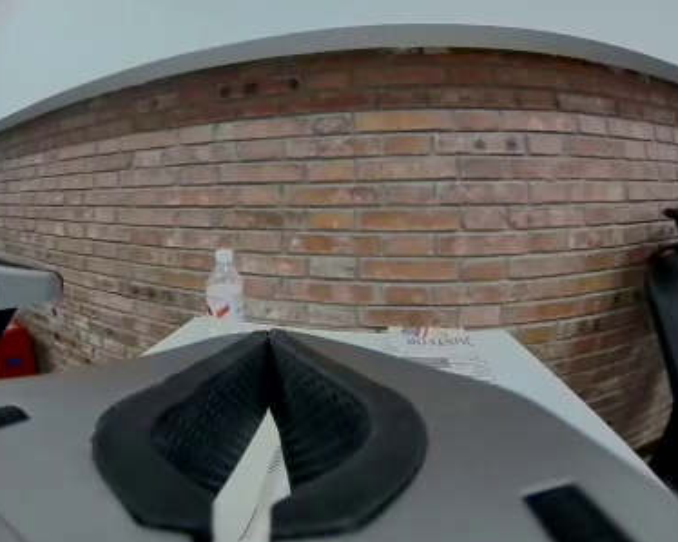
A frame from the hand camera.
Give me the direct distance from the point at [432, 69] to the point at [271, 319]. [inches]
around 29.8 inches
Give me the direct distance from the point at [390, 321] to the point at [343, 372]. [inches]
around 25.2 inches
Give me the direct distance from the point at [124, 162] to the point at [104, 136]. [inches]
around 5.7 inches
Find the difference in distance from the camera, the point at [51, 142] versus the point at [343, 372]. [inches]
around 20.7 inches
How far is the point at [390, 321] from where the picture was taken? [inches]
around 27.9 inches
